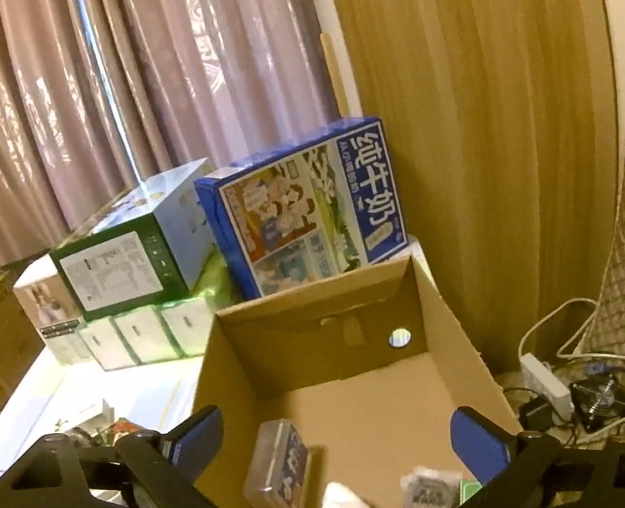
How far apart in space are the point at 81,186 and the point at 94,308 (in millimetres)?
1222

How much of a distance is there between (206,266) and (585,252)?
762mm

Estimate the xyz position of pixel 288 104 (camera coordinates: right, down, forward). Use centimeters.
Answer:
(-9.3, -54.8, 145.7)

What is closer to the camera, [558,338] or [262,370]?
[262,370]

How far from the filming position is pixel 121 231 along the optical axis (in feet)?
1.670

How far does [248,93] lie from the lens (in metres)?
1.415

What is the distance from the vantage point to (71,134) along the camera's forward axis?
145.0cm

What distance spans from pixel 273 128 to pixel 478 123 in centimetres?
97.0

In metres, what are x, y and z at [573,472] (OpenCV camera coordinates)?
(0.055, 0.044, 0.065)

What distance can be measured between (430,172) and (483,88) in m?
0.178

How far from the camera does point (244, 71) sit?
1.386 meters

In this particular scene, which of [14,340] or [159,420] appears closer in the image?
[159,420]

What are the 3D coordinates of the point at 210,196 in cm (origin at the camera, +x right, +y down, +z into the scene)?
(-13.2, -7.6, 52.7)

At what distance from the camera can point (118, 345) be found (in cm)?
59.0

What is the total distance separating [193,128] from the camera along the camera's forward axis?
1.472 metres

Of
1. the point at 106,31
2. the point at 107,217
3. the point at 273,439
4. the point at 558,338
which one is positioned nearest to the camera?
the point at 273,439

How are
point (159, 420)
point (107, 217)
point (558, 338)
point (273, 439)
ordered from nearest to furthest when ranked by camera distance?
point (273, 439) < point (159, 420) < point (107, 217) < point (558, 338)

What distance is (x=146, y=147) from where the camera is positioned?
146.8 cm

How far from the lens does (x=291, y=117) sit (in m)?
1.478

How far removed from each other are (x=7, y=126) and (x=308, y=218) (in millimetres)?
1639

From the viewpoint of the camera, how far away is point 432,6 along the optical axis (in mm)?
571

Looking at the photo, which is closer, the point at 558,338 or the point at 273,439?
the point at 273,439

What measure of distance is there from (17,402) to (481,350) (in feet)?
3.210
